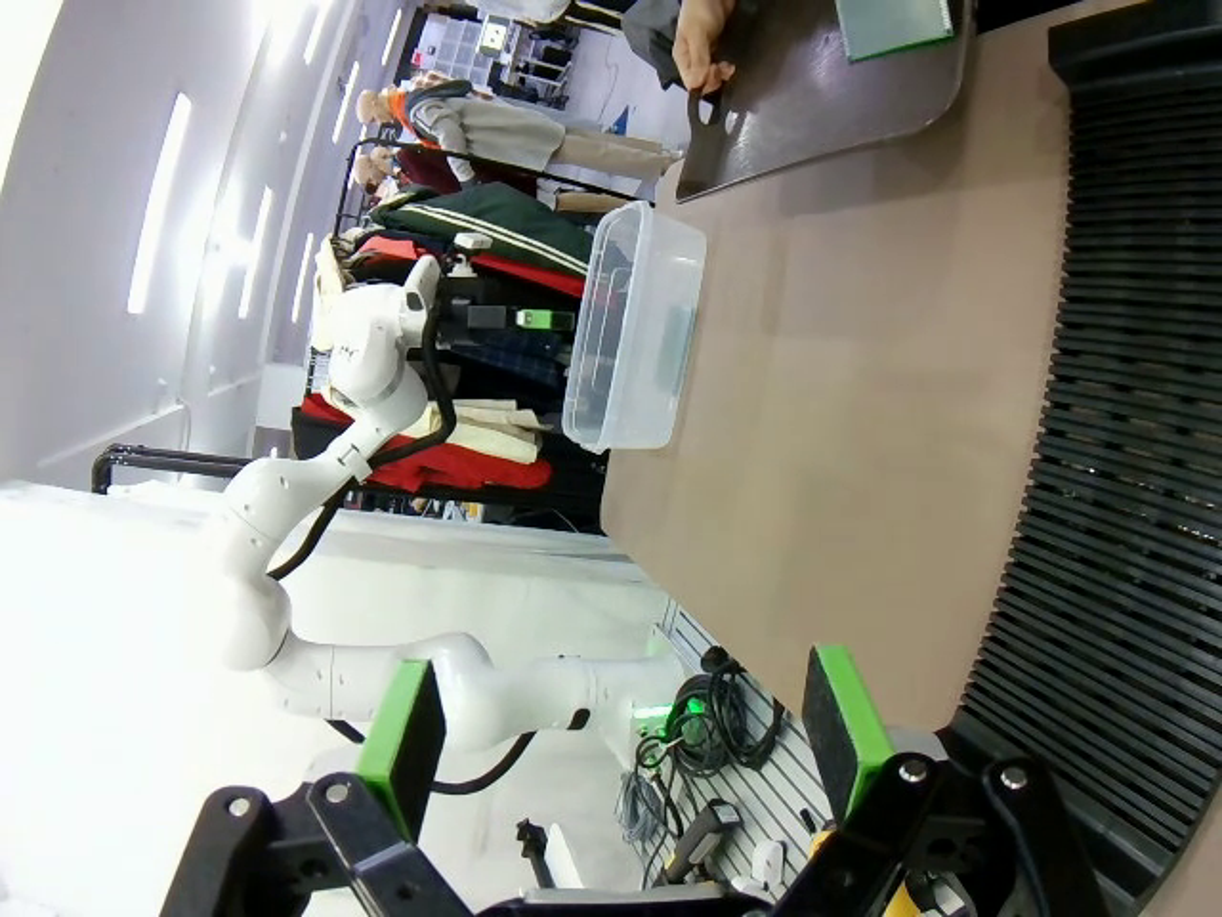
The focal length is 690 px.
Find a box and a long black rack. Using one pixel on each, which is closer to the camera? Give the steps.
Box: at (631, 352), depth: about 82.0 cm
Long black rack: at (1127, 383), depth: about 29.8 cm
Comparison: 29.8 < 82.0
Closer to the camera: long black rack
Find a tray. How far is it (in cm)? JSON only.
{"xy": [841, 98], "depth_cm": 49.4}
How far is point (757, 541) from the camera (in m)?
0.668
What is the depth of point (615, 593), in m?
2.135
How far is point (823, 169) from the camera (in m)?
0.624
